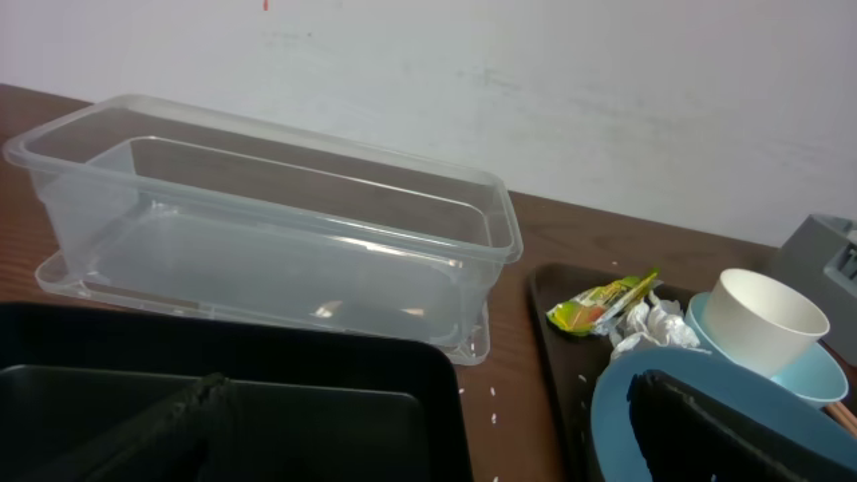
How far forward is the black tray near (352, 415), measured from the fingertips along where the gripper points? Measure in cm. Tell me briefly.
About 12.2 cm along the axis.

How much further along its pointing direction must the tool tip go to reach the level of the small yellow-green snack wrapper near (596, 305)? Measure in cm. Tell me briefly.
That'd be 25.5 cm.

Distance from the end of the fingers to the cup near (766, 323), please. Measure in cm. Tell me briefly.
Roughly 31.8 cm.

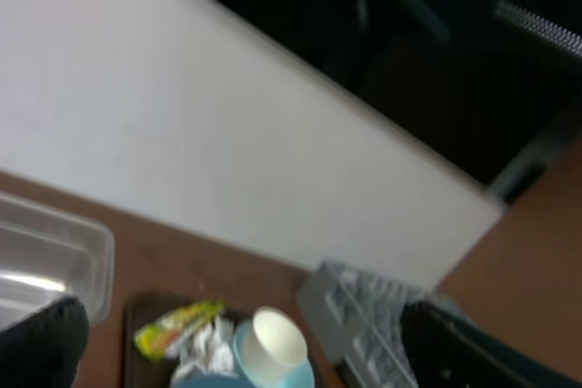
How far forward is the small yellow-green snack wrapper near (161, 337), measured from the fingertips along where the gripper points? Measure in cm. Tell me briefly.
About 22.2 cm along the axis.

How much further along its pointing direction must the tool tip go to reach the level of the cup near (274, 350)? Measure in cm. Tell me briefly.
That'd be 22.4 cm.

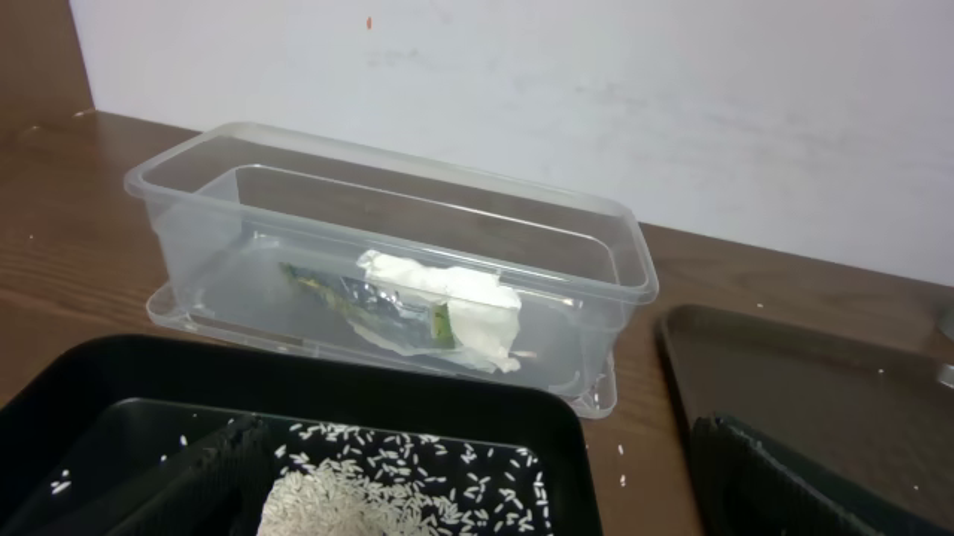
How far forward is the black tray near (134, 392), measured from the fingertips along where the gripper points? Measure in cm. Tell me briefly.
About 13.9 cm along the axis.

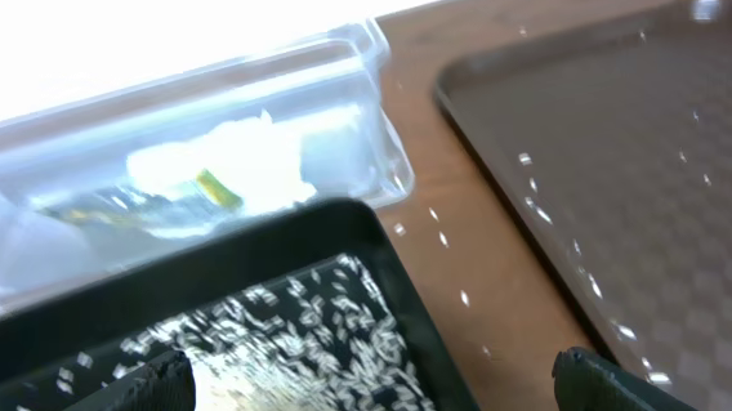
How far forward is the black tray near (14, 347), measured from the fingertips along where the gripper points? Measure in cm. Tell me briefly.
About 10.0 cm along the axis.

